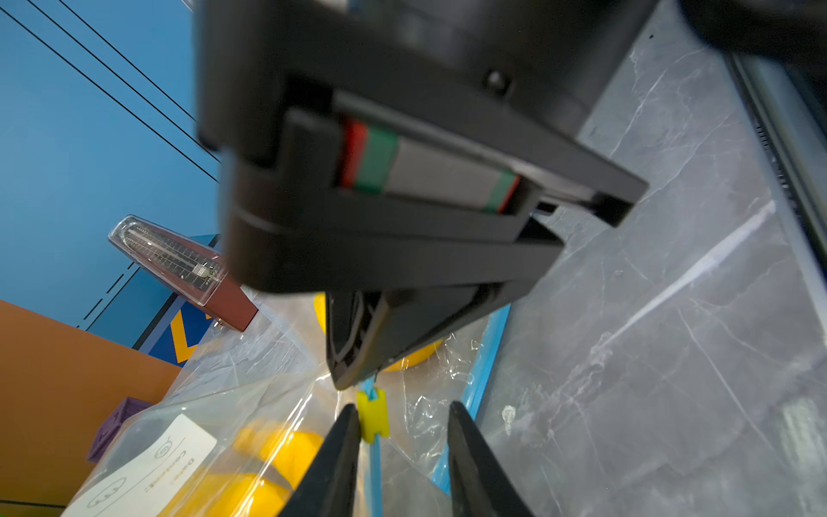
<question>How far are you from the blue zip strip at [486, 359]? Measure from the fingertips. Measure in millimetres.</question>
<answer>112 millimeters</answer>
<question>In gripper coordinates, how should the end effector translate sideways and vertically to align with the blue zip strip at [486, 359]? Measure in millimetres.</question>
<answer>54 millimeters to the right, 57 millimeters down</answer>
